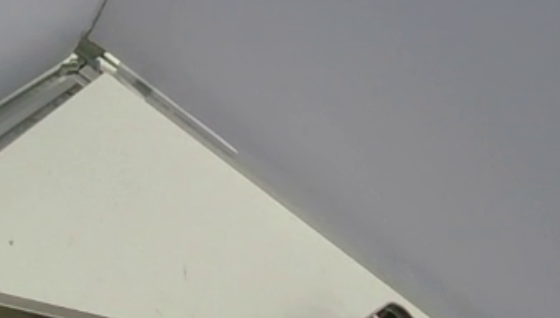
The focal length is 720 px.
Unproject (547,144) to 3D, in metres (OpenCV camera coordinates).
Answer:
(0.258, -0.011, 0.737)

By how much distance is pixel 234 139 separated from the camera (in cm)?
82.7

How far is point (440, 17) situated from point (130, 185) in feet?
1.085

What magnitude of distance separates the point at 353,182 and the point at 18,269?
0.406 metres

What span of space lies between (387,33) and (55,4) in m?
0.319

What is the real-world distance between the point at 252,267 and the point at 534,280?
12.71 inches

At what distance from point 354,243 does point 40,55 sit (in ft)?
1.300

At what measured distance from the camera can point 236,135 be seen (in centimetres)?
82.7

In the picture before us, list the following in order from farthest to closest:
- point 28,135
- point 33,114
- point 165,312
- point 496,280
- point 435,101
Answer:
1. point 496,280
2. point 435,101
3. point 33,114
4. point 28,135
5. point 165,312

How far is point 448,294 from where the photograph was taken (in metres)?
0.833

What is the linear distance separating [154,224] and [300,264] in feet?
0.563

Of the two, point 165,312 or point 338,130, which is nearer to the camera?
point 165,312

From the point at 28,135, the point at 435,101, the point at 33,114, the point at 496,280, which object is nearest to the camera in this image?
the point at 28,135

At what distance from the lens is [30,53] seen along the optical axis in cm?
68.6

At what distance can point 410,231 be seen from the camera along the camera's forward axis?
0.817 meters

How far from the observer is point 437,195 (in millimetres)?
790

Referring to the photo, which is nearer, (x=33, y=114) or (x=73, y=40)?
(x=33, y=114)

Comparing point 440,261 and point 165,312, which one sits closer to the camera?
point 165,312

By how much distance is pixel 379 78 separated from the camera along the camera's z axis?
755mm

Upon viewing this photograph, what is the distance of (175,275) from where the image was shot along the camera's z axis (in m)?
0.616

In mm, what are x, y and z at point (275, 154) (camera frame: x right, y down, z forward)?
(-7, -4, 823)

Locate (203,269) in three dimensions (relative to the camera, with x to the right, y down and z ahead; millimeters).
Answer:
(-71, 101, 645)

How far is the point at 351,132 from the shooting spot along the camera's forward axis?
786mm
